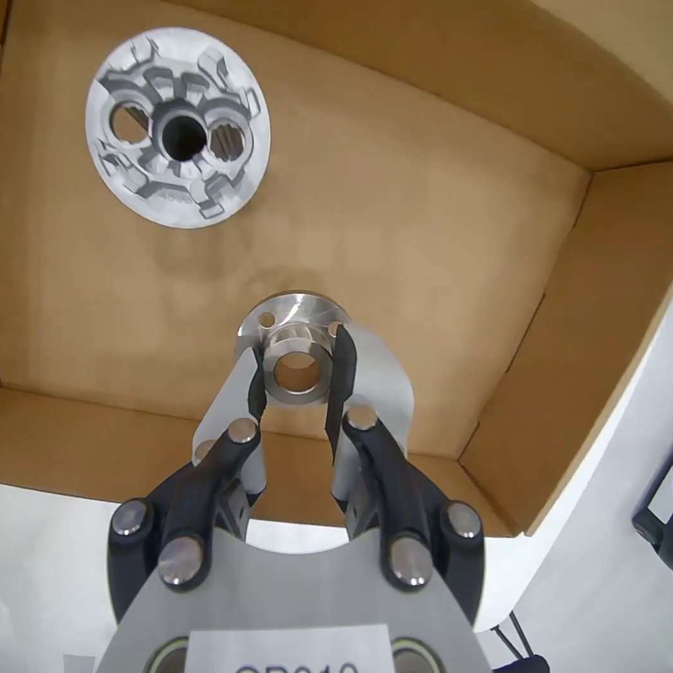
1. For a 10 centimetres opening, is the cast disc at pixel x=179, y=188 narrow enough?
Yes.
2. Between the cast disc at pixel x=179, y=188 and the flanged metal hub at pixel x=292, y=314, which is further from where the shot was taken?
The flanged metal hub.
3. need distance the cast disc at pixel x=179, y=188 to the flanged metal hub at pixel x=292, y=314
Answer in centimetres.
6 centimetres.
